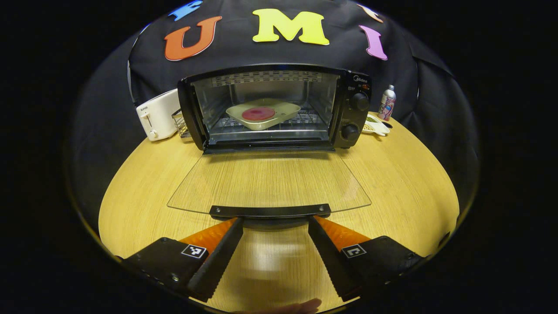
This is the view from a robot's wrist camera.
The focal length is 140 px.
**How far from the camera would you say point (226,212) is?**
15.2 cm.

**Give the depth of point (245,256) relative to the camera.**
13.1 cm.

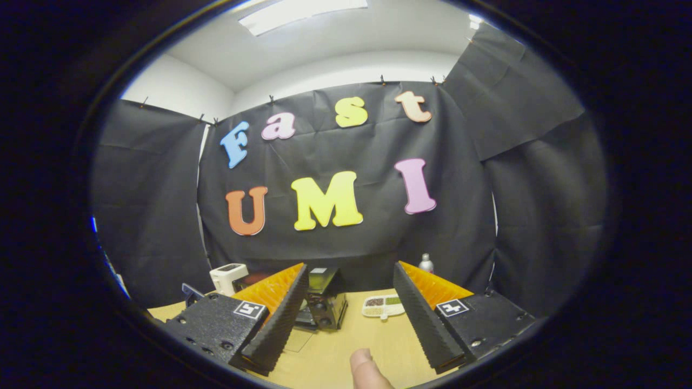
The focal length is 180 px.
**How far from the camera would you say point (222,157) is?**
100.7 cm.

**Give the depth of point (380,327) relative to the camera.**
39.3 cm.

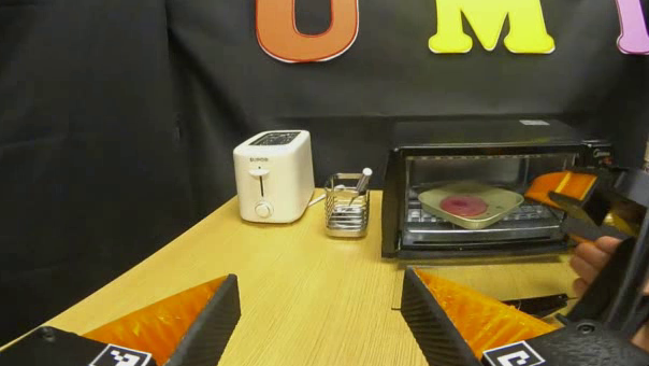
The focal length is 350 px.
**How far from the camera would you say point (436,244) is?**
45.8 cm.

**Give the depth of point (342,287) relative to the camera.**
42.3 cm.

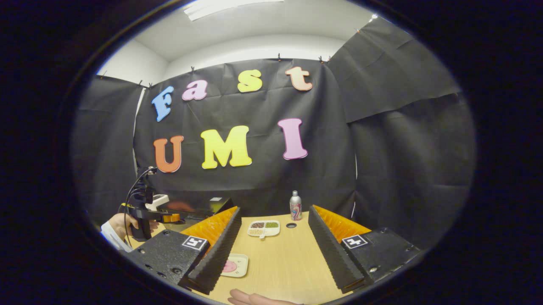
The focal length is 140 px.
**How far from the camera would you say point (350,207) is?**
87.9 cm.

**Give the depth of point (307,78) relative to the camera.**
95.9 cm.

